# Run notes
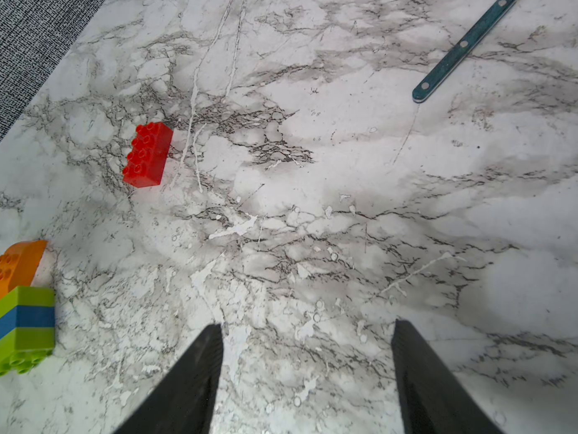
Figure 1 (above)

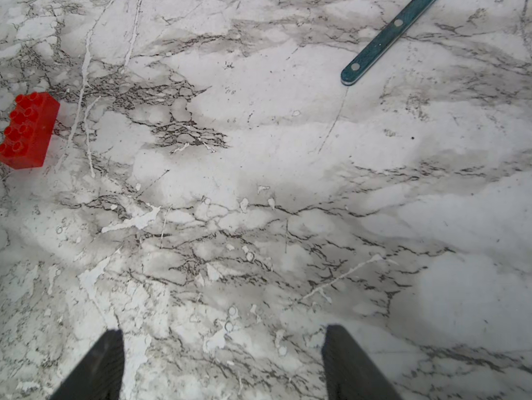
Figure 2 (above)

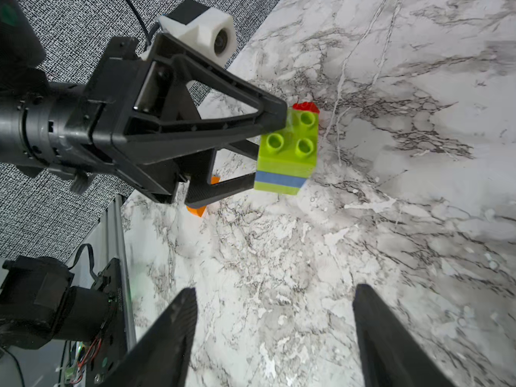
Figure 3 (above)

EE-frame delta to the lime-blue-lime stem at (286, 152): Right 0.7cm, up 2.7cm, forward 6.7cm.
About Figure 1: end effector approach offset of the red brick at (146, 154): 21.0cm.
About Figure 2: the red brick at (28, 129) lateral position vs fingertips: Left 17.1cm.
